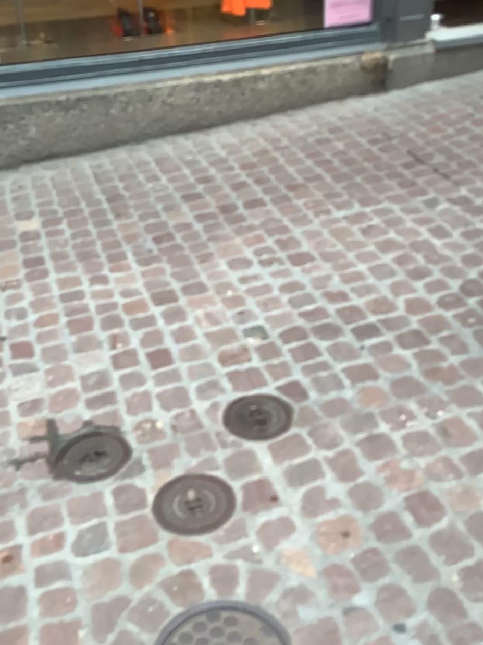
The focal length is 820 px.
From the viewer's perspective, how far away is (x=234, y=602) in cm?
186

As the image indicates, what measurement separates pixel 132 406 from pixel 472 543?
1.01m

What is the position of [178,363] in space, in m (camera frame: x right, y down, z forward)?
(-0.20, 0.13, 2.59)

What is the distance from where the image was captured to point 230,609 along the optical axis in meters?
1.84

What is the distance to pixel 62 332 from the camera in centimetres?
276

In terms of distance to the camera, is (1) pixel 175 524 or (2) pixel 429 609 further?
(1) pixel 175 524

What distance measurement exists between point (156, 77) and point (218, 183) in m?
0.78

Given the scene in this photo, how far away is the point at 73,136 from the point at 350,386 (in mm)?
2211

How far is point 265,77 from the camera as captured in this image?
4222mm

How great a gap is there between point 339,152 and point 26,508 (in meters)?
2.37

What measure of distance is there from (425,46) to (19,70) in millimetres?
2214

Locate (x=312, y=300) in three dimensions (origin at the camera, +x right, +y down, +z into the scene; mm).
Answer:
(243, -76, 2827)

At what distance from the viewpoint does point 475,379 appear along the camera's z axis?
7.97ft

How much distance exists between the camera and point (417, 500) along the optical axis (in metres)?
2.06

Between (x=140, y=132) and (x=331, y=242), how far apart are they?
142 cm

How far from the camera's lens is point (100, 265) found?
3114 millimetres

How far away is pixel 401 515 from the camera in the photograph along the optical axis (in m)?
2.02

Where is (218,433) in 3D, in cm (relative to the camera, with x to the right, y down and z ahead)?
(-7, 31, 232)

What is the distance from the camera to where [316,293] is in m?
2.86
